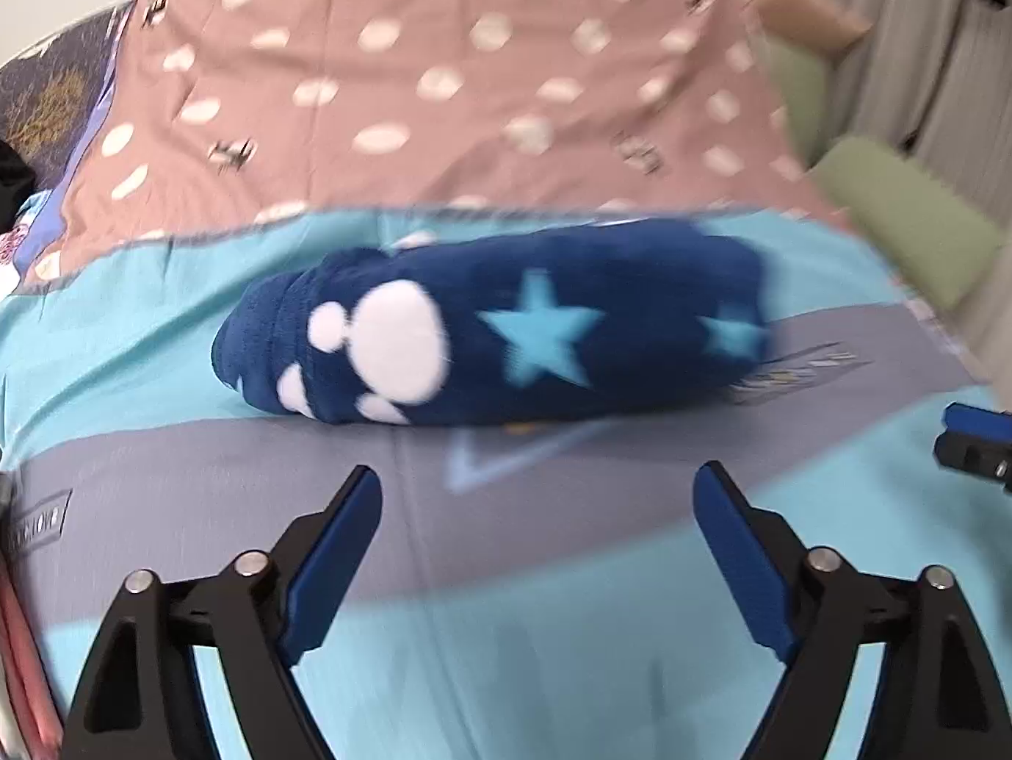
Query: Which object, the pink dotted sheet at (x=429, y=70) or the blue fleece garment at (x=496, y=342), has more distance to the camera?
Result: pink dotted sheet
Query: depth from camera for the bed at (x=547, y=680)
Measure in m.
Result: 0.128
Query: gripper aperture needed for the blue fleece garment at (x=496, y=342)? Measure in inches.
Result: 4.0
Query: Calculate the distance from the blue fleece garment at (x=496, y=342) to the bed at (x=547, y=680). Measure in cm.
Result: 15.2
